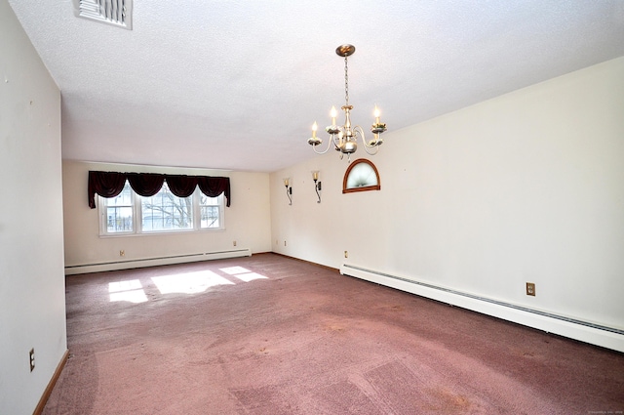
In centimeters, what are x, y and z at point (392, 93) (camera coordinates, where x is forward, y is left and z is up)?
(274, -78, 110)

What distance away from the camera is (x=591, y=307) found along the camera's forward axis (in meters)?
2.43

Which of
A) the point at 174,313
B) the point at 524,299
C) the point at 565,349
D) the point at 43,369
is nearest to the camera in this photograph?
the point at 43,369

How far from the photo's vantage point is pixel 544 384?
191 cm

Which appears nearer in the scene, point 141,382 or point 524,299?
point 141,382

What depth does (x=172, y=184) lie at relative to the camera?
643 cm

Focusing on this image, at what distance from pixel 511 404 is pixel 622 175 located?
6.51ft

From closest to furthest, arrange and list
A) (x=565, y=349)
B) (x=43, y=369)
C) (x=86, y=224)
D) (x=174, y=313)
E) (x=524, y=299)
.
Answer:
1. (x=43, y=369)
2. (x=565, y=349)
3. (x=524, y=299)
4. (x=174, y=313)
5. (x=86, y=224)

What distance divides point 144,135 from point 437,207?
13.3 ft

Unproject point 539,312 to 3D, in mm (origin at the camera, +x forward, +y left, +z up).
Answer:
(2701, -2169, -1003)

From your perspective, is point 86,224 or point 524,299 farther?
point 86,224

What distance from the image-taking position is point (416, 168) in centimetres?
386

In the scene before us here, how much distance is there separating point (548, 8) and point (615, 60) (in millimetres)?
1229

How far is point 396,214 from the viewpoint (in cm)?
416

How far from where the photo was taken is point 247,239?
7.54m

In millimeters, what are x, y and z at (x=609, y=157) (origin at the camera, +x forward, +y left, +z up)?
(2311, -2427, 405)

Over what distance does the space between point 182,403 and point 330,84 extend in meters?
2.62

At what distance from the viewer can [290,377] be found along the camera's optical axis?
2059mm

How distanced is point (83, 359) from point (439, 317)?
3358 millimetres

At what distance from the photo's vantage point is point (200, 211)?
694 cm

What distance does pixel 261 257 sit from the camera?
720 centimetres

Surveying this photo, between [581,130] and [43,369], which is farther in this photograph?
[581,130]

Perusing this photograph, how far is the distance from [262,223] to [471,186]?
559 cm
